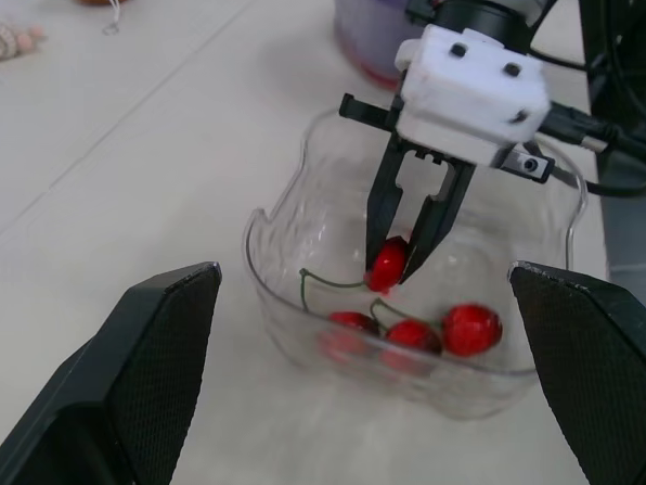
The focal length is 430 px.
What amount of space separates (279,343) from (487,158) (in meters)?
0.144

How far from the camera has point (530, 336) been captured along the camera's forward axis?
9.2cm

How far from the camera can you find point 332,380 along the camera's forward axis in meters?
0.222

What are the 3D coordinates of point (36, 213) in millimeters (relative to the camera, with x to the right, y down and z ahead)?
(-198, -20, 294)

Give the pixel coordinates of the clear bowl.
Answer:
(293, 232)

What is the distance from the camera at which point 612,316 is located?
66 millimetres

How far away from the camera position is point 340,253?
0.279m

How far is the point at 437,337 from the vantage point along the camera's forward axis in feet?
0.734

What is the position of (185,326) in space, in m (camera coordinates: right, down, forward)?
(-0.025, 0.015, 0.077)

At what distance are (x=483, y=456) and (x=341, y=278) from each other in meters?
0.122

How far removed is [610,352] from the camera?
6.5 centimetres

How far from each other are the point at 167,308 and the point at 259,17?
0.494m

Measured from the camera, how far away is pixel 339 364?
0.224 metres

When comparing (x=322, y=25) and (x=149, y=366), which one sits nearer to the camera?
(x=149, y=366)

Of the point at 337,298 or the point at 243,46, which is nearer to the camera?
the point at 337,298

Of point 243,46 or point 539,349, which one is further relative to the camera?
point 243,46

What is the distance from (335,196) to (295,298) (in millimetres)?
85

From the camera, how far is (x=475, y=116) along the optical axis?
13.5 cm
